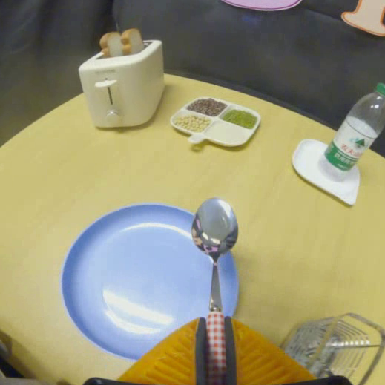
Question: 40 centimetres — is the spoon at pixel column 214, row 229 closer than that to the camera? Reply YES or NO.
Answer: YES

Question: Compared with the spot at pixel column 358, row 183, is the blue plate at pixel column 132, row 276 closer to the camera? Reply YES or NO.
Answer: YES

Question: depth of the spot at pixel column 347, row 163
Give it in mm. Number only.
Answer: 359

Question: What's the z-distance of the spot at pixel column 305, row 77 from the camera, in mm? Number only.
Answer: 510

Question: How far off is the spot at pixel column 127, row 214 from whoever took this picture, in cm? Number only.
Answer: 31.2

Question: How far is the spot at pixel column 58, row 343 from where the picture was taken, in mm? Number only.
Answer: 217

